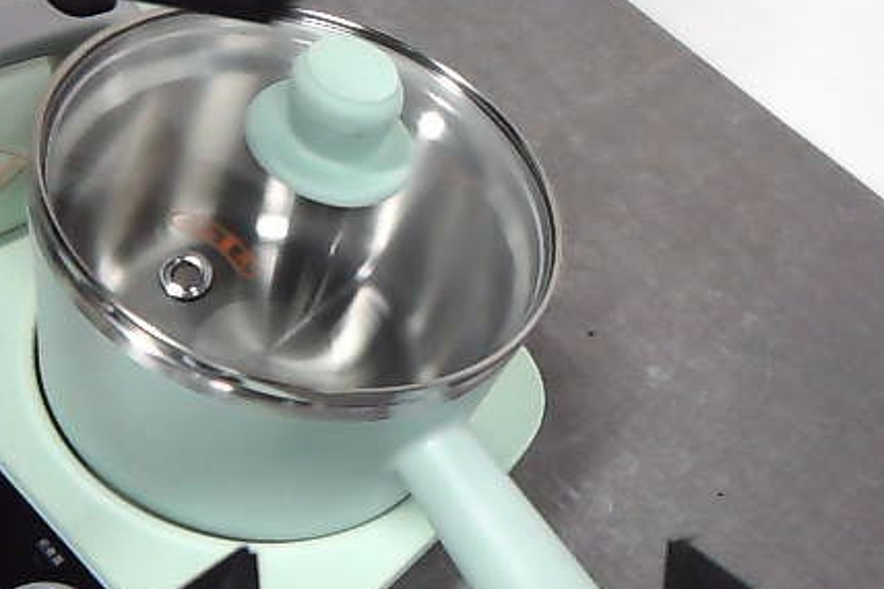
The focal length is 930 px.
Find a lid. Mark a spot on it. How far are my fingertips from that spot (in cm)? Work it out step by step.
Where the fingertips would meet: at (468, 576), depth ≈ 12.3 cm
Lid: at (244, 284), depth ≈ 31.5 cm
Ahead = object depth - fingertip depth = 31.5 - 12.3 = 19.2 cm
Right of the fingertips ≈ -7.4 cm
Down from the fingertips ≈ -5.3 cm
Total distance = sqrt(ahead^2 + right^2 + down^2) = sqrt(19.2^2 + (-7.4)^2 + (-5.3)^2) = 21.2 cm
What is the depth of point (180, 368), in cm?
23.6
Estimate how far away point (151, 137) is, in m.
0.303
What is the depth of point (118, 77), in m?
0.285
